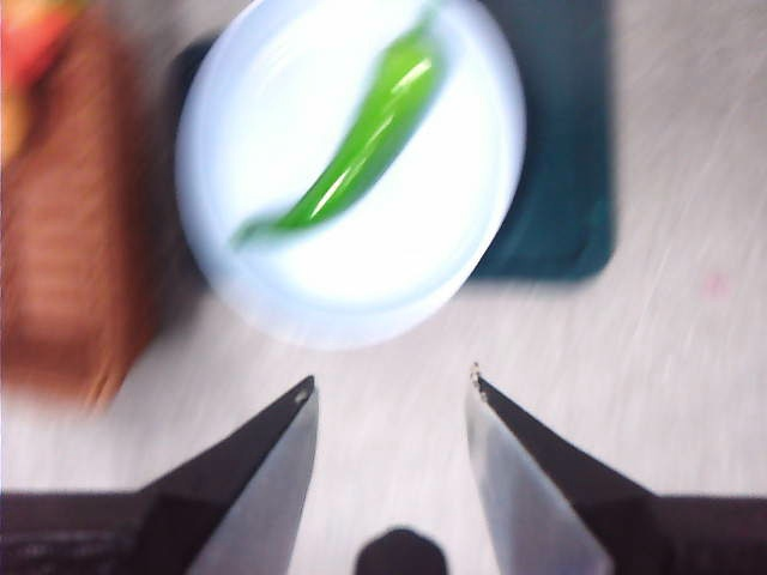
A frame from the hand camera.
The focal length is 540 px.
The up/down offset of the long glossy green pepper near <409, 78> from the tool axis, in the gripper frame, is 0.071 metres up.
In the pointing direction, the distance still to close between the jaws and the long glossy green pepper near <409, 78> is 0.170 metres.
